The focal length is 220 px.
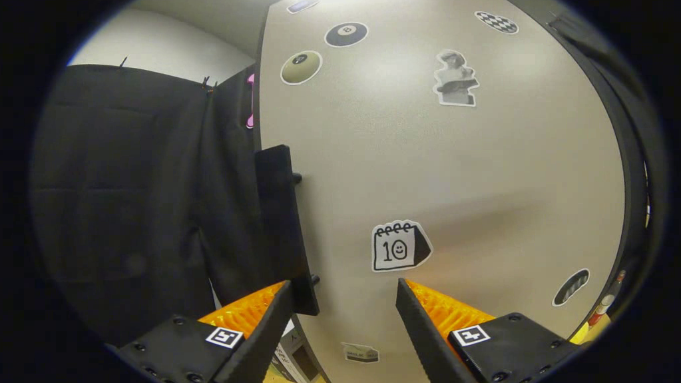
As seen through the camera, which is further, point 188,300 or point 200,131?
point 200,131

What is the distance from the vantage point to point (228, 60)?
1.412 meters

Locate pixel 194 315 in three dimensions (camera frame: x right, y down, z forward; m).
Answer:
(-0.557, 0.525, 0.547)

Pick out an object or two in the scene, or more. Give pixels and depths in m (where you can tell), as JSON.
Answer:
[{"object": "shoe cabinet door", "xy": [450, 174]}, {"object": "small box", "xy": [297, 360]}, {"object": "calendar sticker", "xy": [398, 245], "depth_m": 0.141}, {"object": "black vertical bar handle", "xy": [280, 214]}]

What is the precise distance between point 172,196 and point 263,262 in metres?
0.459

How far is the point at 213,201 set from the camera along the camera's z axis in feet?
2.354

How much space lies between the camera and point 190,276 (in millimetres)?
609

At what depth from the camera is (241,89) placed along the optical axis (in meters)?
0.804

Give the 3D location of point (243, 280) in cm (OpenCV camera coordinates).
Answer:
(-34.6, 35.9, 66.0)

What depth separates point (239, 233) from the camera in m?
0.676

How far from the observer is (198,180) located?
0.758 metres

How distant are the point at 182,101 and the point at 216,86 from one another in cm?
21.9

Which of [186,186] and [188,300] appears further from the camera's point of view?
[186,186]

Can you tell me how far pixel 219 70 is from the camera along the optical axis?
1.290 m

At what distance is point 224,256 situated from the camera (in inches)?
26.84

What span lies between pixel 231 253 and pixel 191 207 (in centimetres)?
26.6

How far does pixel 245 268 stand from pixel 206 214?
0.921ft
